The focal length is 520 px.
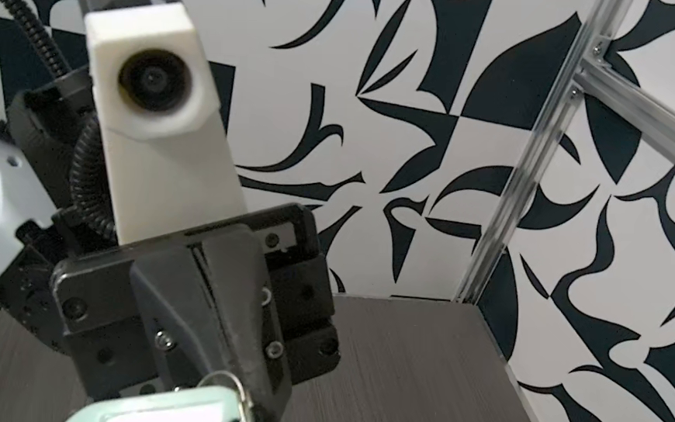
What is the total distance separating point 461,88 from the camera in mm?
774

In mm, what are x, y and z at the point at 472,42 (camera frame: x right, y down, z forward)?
(187, -213, 740)

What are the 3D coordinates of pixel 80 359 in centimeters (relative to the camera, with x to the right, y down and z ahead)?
(-9.4, 5.2, 19.3)

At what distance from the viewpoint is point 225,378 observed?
0.471ft

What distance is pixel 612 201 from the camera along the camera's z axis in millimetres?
690

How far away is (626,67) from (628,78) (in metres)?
0.016

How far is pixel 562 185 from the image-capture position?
79.0 centimetres

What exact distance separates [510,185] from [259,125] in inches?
16.65

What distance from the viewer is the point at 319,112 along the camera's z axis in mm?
758

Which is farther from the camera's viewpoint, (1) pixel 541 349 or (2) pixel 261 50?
(1) pixel 541 349

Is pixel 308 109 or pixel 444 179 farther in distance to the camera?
pixel 444 179

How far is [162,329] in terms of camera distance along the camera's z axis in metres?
0.181

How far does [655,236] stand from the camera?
24.37 inches

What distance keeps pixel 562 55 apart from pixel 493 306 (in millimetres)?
404

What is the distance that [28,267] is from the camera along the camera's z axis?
0.960ft

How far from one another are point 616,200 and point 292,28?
0.476 m

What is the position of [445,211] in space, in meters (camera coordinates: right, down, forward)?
(0.185, 0.005, 0.884)

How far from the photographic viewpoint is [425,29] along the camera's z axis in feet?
2.368

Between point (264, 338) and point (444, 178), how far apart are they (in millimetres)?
690

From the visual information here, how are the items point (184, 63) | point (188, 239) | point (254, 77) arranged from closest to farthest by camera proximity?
1. point (184, 63)
2. point (188, 239)
3. point (254, 77)

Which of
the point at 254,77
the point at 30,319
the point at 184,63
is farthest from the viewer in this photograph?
the point at 254,77

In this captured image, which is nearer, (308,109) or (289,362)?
(289,362)

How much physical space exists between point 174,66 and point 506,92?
699 mm
